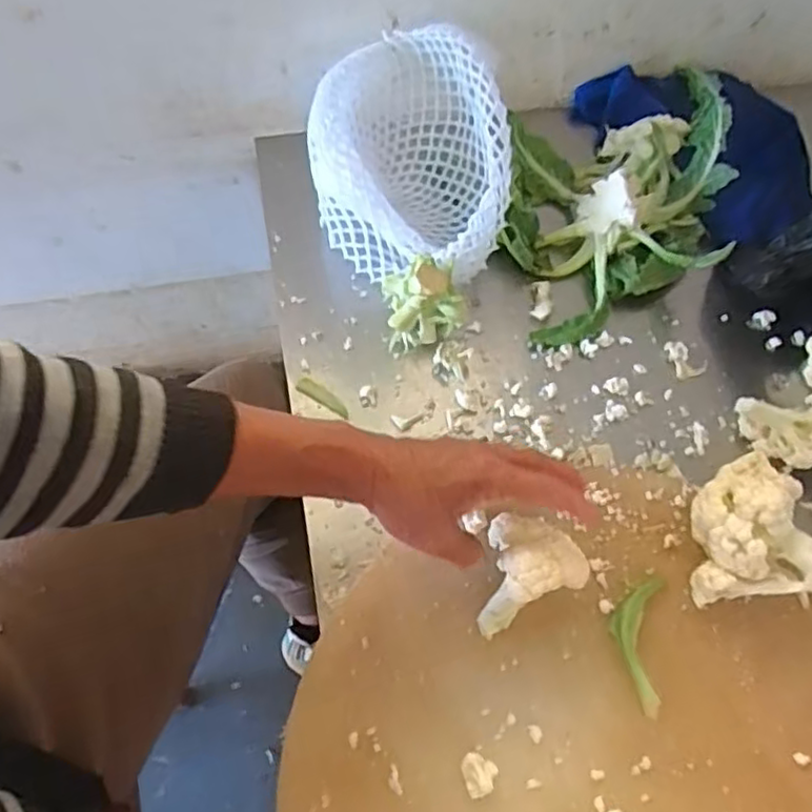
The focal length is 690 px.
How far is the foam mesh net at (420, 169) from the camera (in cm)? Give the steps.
Opposite edges: (399, 30), (399, 272)
Real size: about 21.7 cm
Size in the image = 272 - 30 = 242 px
Depth = focal length * real size / size in the image = 690 * 21.7 / 242 = 61.9 cm
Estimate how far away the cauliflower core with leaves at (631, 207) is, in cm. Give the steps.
Opposite edges: (713, 74), (533, 346)
Real size: about 29.9 cm
Size in the image = sqrt((713 - 533)^2 + (346 - 74)^2) = 326 px
Depth = focal length * real size / size in the image = 690 * 29.9 / 326 = 63.3 cm
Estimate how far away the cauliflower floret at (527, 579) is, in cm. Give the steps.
Opposite edges: (503, 512), (503, 631)
Real size: about 7.6 cm
Size in the image = 631 - 512 = 119 px
Depth = focal length * real size / size in the image = 690 * 7.6 / 119 = 44.1 cm
